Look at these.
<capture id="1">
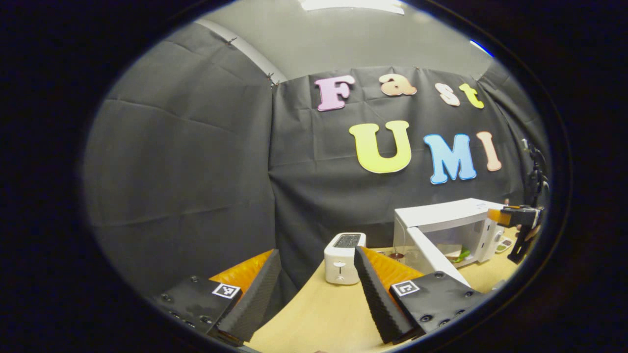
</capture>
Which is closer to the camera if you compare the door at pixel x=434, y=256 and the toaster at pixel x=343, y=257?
The door, it seems.

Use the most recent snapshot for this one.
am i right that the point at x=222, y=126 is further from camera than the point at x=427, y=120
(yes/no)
No

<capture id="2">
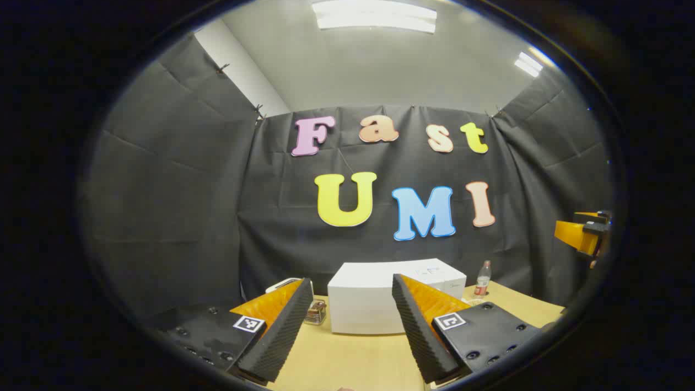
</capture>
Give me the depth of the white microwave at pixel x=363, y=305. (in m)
0.418 metres from the camera.

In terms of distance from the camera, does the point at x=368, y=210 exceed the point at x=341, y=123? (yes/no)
No

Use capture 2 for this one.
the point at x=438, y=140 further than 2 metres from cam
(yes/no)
No

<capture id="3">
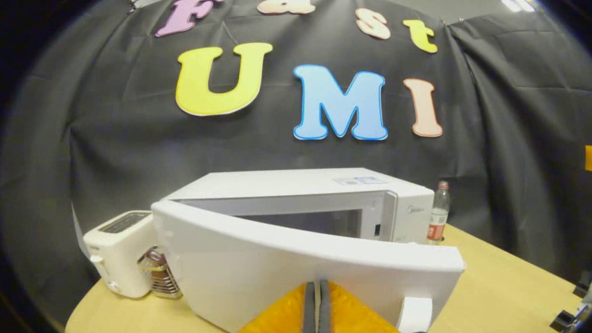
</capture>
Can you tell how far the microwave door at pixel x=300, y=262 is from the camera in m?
0.141 metres, roughly.

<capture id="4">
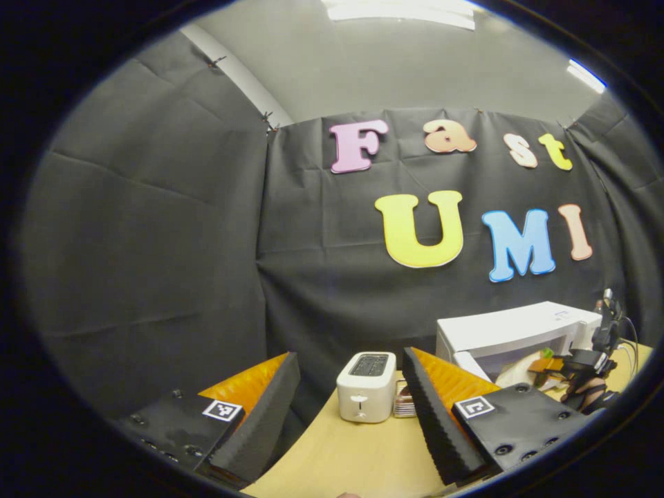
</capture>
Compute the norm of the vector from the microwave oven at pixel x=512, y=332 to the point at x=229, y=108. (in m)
About 1.346 metres, straight-line.

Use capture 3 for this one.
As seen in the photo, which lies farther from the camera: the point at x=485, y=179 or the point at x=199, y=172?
The point at x=485, y=179, it's more distant.

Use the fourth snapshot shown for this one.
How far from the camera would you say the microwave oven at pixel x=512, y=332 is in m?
0.347 metres.

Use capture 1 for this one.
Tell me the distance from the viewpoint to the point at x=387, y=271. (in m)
The depth is 0.085 metres.

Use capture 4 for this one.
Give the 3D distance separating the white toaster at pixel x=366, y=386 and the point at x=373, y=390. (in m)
approx 0.021 metres

